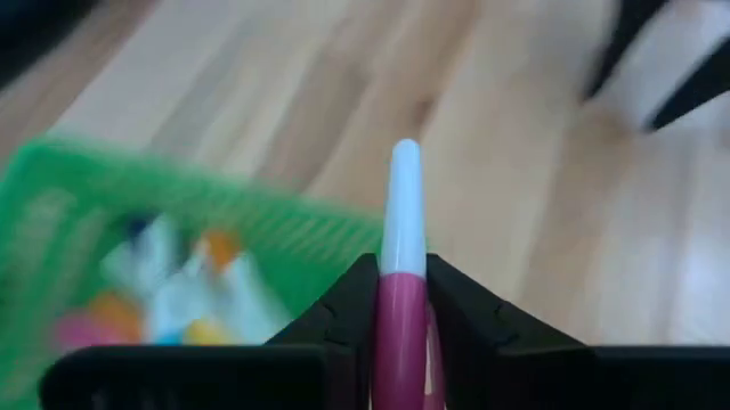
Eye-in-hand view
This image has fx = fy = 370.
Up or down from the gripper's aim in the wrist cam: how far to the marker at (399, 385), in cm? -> down 0.4
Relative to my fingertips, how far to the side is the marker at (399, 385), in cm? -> left 0.3
